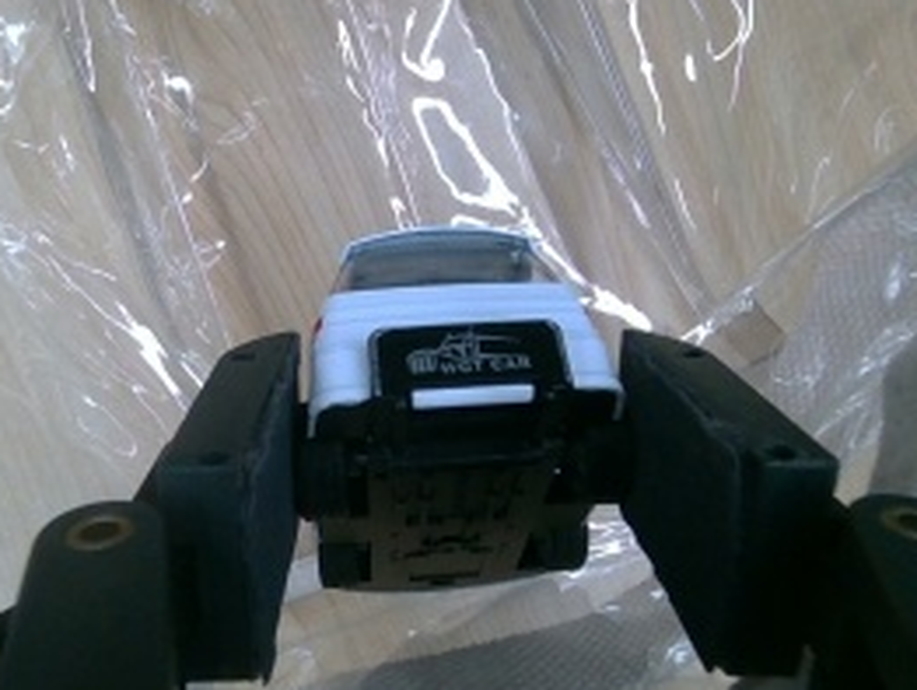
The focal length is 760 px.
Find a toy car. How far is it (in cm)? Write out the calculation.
Pixel: (463, 394)
Edges: (309, 408), (617, 408)
Apparent size = 617 - 309 = 308 px
Physical size ≈ 3.8 cm
Distance from the camera = focal length × physical size / apparent size = 760 × 3.8 / 308 = 9.4 cm
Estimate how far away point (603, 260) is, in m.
0.288
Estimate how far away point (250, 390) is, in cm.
8.7
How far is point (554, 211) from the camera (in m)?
0.286
